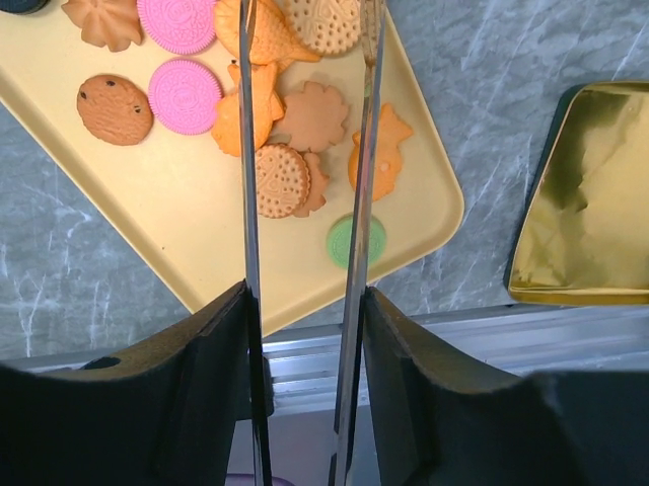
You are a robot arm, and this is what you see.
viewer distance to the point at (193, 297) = 31.0 centimetres
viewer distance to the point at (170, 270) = 29.8 centimetres
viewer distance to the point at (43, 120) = 24.3 centimetres
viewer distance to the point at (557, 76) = 26.6 centimetres
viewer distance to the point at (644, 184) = 30.8 centimetres
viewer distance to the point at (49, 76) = 23.4 centimetres
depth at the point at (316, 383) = 36.9 centimetres
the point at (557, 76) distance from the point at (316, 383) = 31.1 centimetres
